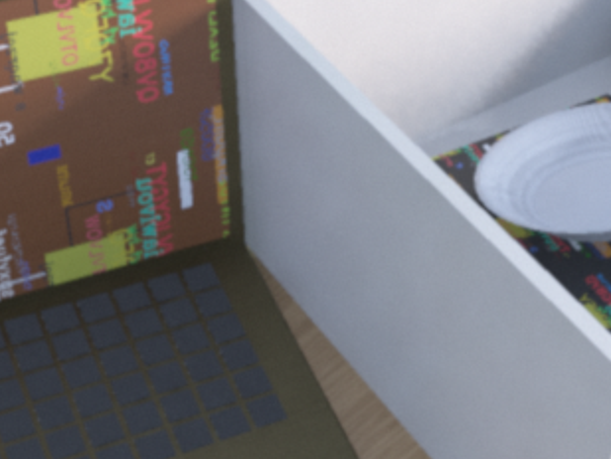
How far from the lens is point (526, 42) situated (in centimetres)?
88.3

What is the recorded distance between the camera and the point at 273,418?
72.4cm

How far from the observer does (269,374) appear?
29.30 inches

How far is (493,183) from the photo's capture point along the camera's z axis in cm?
81.2

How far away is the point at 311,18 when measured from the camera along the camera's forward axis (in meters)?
0.76

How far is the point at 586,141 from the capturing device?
33.23 inches

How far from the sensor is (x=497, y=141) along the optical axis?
0.86 metres

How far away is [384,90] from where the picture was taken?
0.83m

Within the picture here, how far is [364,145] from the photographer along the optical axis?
655 mm
